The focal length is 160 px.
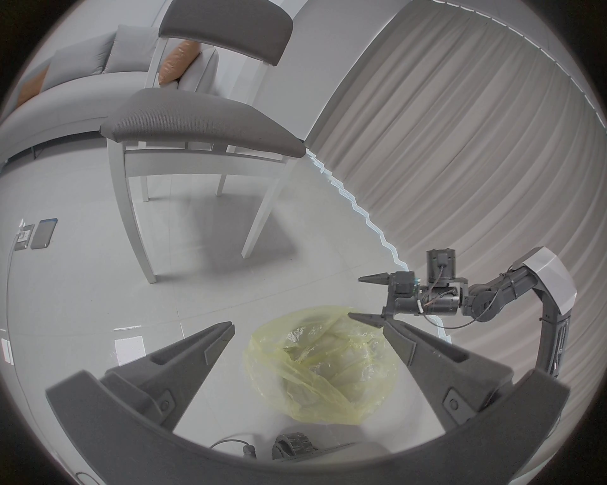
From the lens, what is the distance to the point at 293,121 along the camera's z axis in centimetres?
172.3

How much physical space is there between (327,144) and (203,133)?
1.909 metres

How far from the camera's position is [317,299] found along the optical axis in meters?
0.655

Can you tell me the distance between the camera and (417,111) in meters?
1.012

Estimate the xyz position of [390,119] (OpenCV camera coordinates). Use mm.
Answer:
(816, -1183, 1223)

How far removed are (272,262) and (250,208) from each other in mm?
321

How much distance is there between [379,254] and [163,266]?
1.312m

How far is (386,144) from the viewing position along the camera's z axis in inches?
50.63

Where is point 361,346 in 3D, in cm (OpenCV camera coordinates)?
(13.2, 24.1, 33.6)

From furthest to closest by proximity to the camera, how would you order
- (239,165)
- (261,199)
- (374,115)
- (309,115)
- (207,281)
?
(309,115), (374,115), (261,199), (207,281), (239,165)

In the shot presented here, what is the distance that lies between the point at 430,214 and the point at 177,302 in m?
1.618

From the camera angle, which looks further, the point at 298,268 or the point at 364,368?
the point at 298,268

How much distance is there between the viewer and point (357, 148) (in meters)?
1.490

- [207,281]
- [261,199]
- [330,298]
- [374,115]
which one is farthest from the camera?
[374,115]

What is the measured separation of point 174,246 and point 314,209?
85.5 cm

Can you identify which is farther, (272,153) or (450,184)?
(450,184)

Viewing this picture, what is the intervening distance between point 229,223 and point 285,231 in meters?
0.273

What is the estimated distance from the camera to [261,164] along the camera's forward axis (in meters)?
0.315

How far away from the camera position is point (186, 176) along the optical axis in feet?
2.284

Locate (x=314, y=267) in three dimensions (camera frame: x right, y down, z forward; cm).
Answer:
(4.6, 11.3, 76.3)

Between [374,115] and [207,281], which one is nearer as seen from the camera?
[207,281]

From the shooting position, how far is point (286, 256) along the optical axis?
0.717m

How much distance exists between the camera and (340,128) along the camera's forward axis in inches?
62.92
